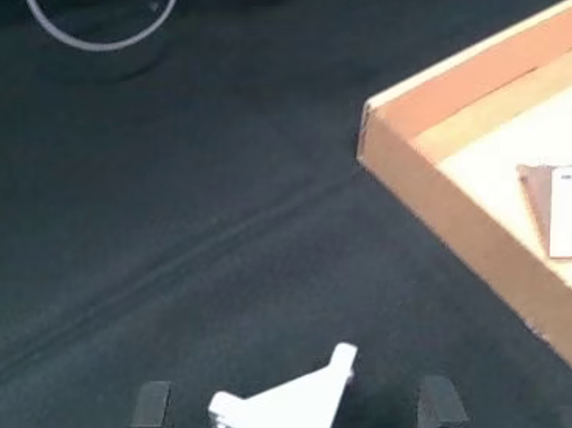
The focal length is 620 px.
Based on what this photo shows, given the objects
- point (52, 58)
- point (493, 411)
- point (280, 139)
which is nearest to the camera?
point (493, 411)

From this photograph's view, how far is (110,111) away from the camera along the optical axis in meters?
0.332

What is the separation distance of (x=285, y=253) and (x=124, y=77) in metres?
0.150

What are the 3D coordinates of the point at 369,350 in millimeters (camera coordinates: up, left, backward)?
(-56, -34, -258)

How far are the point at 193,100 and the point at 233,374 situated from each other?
160 millimetres

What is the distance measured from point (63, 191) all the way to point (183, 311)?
0.301ft

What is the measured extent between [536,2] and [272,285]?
0.917ft

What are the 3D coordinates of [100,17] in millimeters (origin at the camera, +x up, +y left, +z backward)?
(125, 118, -380)

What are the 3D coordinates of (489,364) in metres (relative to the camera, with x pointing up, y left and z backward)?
(-0.061, -0.082, -0.257)

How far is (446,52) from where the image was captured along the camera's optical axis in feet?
1.236

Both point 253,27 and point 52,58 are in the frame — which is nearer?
point 52,58

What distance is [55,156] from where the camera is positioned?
0.311 metres

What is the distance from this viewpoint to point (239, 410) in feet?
0.674

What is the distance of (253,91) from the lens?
347 mm

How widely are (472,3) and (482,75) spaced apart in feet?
0.333

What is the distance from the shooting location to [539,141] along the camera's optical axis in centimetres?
33.0

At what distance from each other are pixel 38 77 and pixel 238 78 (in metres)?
0.116

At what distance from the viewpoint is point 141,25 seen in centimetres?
37.6

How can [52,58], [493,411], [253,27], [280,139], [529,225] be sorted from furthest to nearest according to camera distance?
[253,27]
[52,58]
[280,139]
[529,225]
[493,411]

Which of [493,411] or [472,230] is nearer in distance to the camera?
[493,411]

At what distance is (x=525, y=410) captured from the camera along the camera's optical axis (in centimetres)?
24.7

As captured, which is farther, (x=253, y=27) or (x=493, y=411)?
(x=253, y=27)

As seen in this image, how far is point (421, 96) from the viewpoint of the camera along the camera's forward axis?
30.8 centimetres
